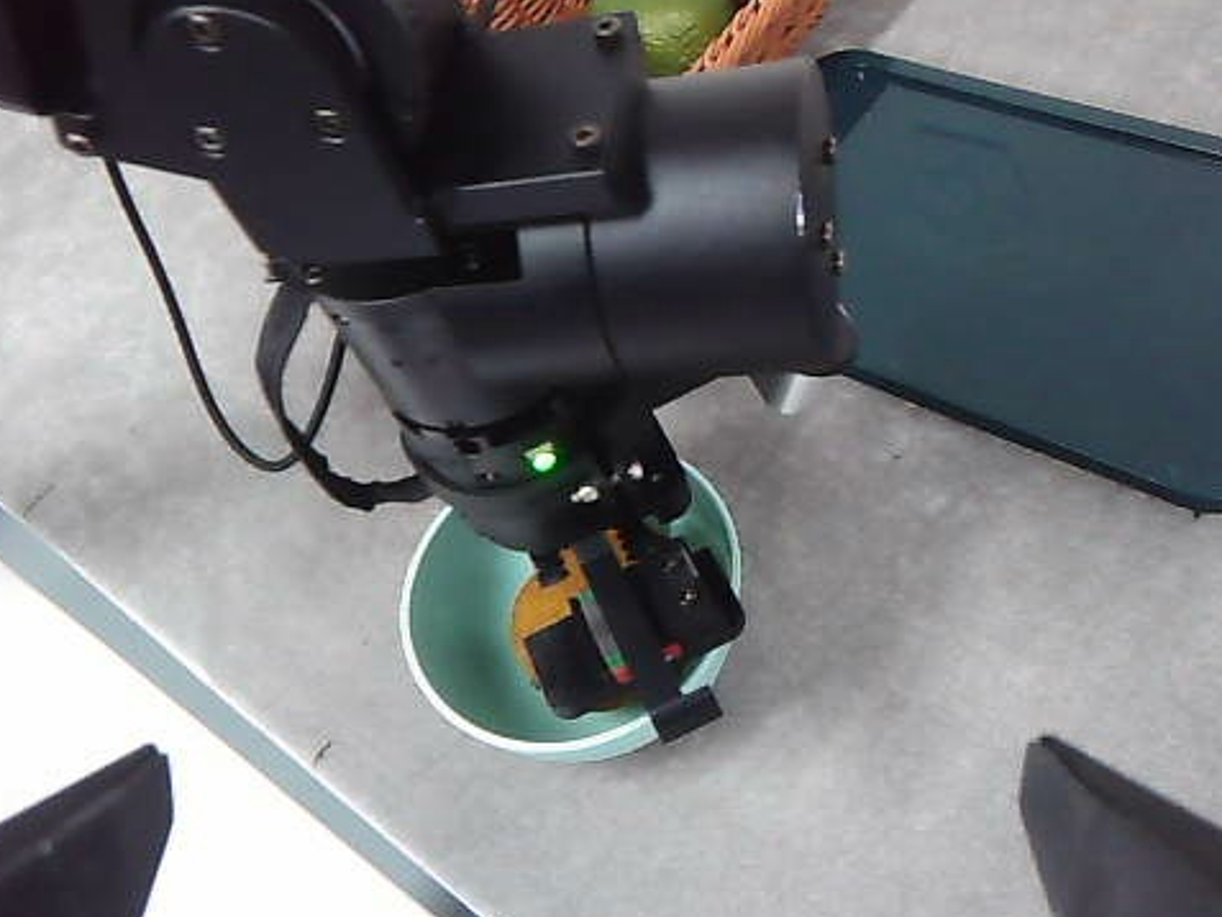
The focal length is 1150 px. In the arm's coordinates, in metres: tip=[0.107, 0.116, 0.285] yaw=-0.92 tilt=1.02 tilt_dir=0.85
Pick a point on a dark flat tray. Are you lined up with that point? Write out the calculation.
Dark flat tray: at (1090, 272)
Spot straight below the gripper: below the picture
Error right in the picture ~ 0.124 m
Error up in the picture ~ 0.293 m
Picture right, in the arm's axes = (cos(yaw), sin(yaw)) = (cos(-0.92), sin(-0.92)) = (0.606, -0.796)
Picture up, in the arm's axes = (-sin(yaw), cos(yaw)) = (0.796, 0.606)
Move = error right * picture right + error up * picture up = 0.124 * (0.606, -0.796) + 0.293 * (0.796, 0.606) = (0.308, 0.079) m
New position = tip + move = (0.107, 0.116) + (0.308, 0.079) = (0.415, 0.195) m
Length of the move = sqrt(0.308**2 + 0.079**2) = 0.318 m
Lined up (within 0.02 m)? 0.318 >= 0.02, so no
